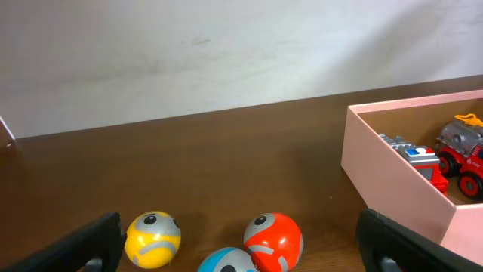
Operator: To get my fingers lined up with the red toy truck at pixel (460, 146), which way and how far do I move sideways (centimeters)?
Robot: 27.9 centimeters to the right
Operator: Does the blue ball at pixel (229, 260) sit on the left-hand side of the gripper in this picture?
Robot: yes
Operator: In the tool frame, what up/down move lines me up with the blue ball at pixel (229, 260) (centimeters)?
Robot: 11.0 centimeters down
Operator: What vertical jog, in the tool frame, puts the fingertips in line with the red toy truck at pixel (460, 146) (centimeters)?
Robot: 7.6 centimeters down
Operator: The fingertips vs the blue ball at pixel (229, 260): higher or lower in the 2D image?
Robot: higher
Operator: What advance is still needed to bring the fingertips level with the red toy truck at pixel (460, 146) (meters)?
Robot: 0.202 meters
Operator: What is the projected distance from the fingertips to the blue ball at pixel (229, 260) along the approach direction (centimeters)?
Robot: 6.6 centimeters
